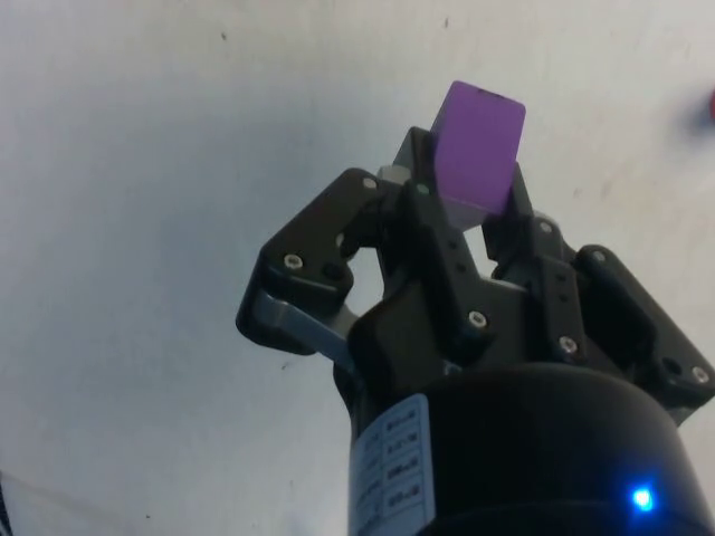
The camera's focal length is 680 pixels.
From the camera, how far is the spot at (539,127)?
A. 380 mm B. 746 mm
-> A. 380 mm
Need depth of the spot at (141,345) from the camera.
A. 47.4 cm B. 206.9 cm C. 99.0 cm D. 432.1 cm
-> A. 47.4 cm
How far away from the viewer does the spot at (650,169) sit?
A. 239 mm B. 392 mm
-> B. 392 mm
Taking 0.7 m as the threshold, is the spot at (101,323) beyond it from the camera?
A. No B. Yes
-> A. No
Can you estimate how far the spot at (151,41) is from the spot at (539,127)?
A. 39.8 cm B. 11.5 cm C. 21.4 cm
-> C. 21.4 cm
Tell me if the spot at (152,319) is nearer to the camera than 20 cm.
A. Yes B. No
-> B. No
